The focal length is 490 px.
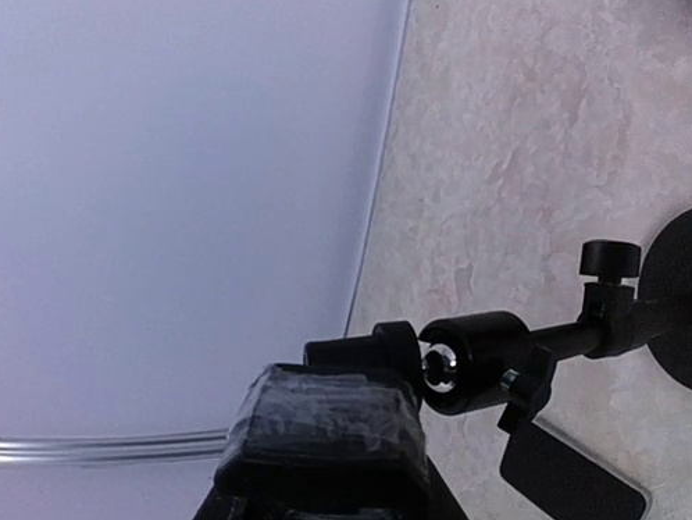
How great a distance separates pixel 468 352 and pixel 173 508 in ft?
2.047

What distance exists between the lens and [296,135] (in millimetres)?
589

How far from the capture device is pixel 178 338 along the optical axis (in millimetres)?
622

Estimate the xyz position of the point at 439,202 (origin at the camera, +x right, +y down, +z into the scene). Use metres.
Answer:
(0.100, -0.061, 0.516)

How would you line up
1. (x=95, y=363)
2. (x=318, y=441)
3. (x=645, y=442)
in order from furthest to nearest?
(x=95, y=363) > (x=645, y=442) > (x=318, y=441)

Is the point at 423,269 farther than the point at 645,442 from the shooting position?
Yes

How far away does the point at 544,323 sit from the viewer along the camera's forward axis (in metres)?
0.391

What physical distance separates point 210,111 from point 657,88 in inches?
17.90

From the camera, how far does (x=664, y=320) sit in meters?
0.181

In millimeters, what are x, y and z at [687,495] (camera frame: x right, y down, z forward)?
(237, 166, 257)

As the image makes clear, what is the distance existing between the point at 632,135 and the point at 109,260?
21.87 inches

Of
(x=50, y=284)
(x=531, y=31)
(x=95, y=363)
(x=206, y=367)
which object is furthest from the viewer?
(x=206, y=367)

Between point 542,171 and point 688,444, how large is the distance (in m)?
0.247

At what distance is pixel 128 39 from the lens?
460 mm

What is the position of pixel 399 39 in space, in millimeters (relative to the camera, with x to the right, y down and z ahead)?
(73, -287, 597)

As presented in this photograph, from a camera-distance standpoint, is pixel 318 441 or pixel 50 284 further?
pixel 50 284

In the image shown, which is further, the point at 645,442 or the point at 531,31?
the point at 531,31

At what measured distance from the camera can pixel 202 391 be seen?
26.35 inches

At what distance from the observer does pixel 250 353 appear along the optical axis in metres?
0.682

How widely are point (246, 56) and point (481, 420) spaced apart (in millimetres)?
469

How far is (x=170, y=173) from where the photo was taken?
21.20 inches

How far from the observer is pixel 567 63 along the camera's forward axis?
1.175 feet

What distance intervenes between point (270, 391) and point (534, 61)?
411 mm
